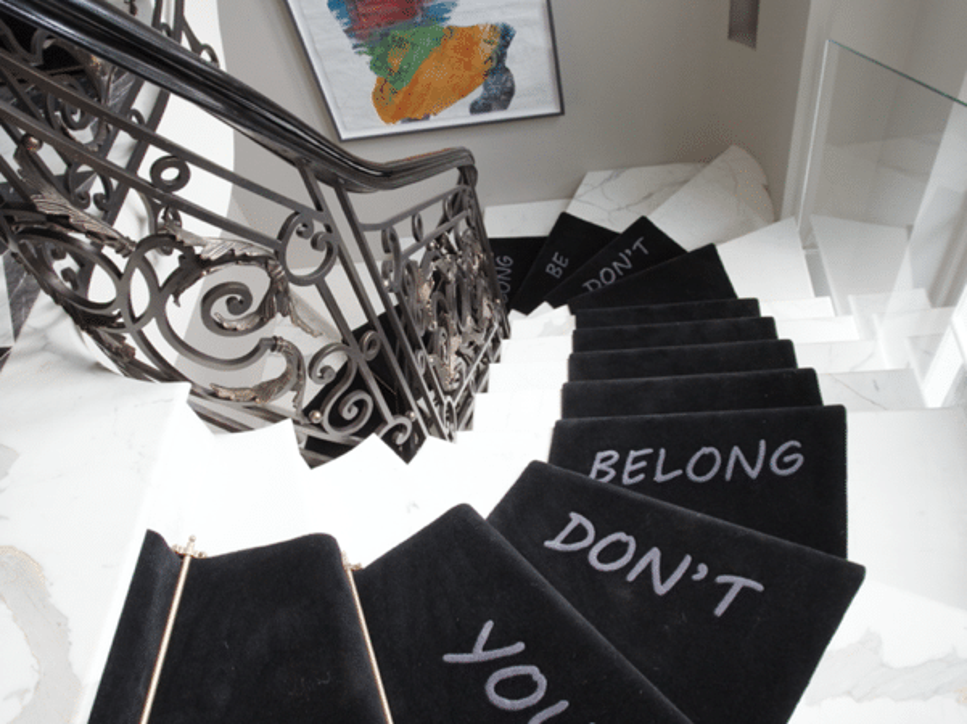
How long is the black carpet stair mat near column 724, row 467 in actual size? Report lengths in cm.
Answer:
~69 cm.
What's your best estimate of how long the word belong near column 697, row 464 is? Report lengths in cm.
Answer:
~51 cm.
How far does the stair step near column 784, row 333 extend at its longest? Report lengths in cm.
Answer:
~122 cm.
